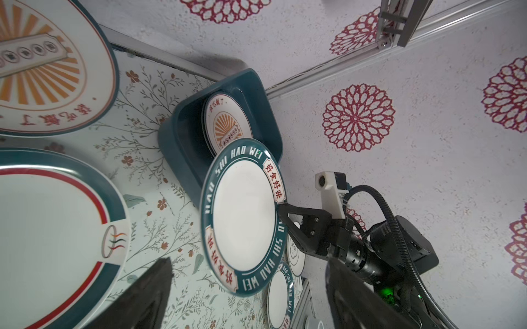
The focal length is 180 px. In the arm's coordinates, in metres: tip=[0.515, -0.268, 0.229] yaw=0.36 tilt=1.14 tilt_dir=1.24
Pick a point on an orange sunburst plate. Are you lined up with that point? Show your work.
Orange sunburst plate: pixel (225, 125)
Going straight down, the gripper lands at: (90, 246)
Error right in the image ~ 0.204 m
Error up in the image ~ 0.234 m
Image right, in the arm's axes = (cos(yaw), sin(yaw)) = (cos(0.36), sin(0.36)) = (0.936, 0.352)
Image up, in the arm's axes = (-sin(yaw), cos(yaw)) = (-0.352, 0.936)
Move = error right * image right + error up * image up = 0.204 * (0.936, 0.352) + 0.234 * (-0.352, 0.936) = (0.109, 0.291) m
Goal = tip + move = (0.515, -0.268) + (0.109, 0.291) = (0.624, 0.023) m
Length of the move = sqrt(0.109**2 + 0.291**2) = 0.311 m
Lined up (within 0.02 m)? 0.311 >= 0.02, so no
